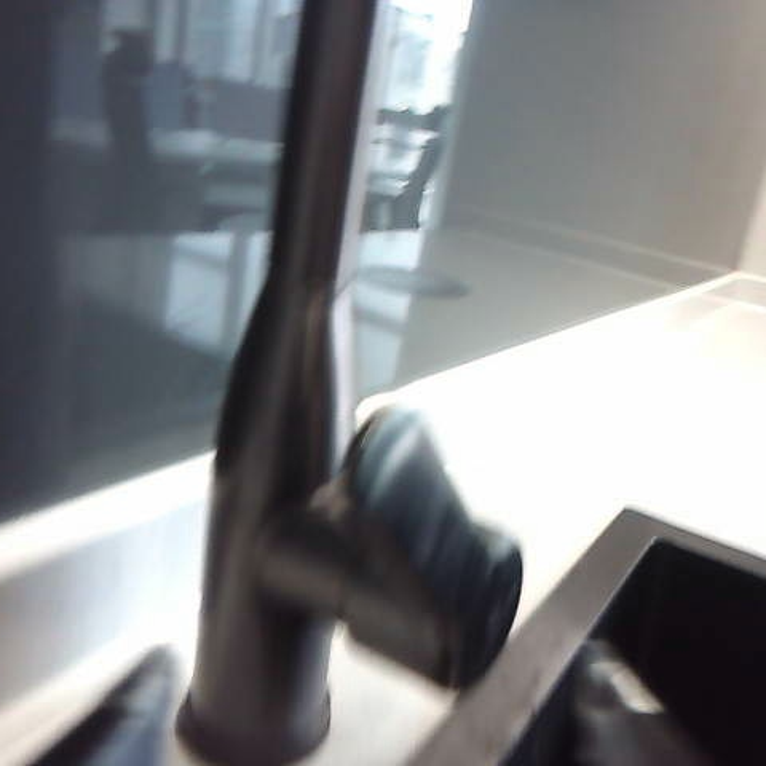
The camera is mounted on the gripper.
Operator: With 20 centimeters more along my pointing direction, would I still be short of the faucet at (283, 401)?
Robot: No
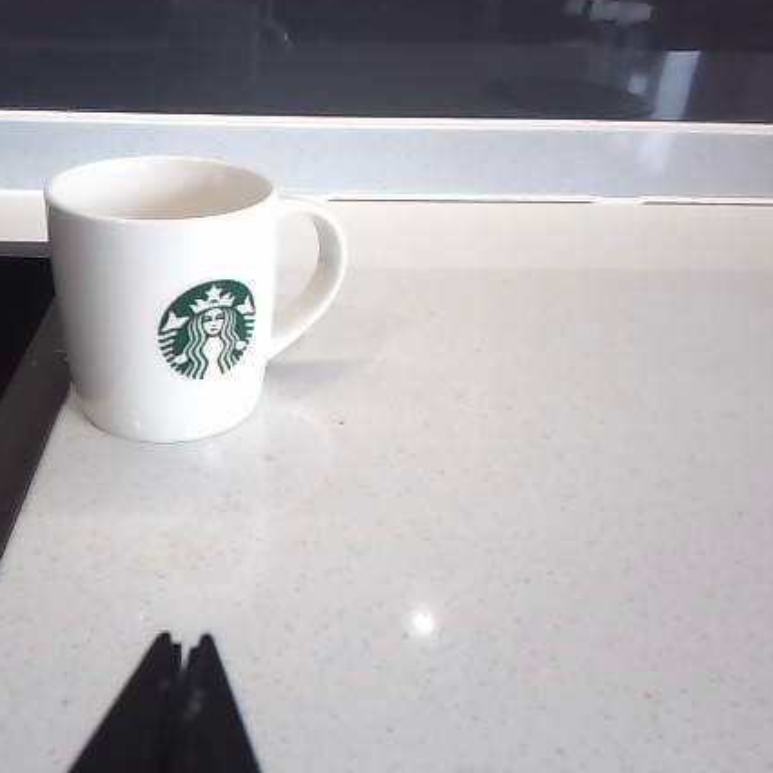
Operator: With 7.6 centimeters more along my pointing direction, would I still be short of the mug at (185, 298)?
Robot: Yes
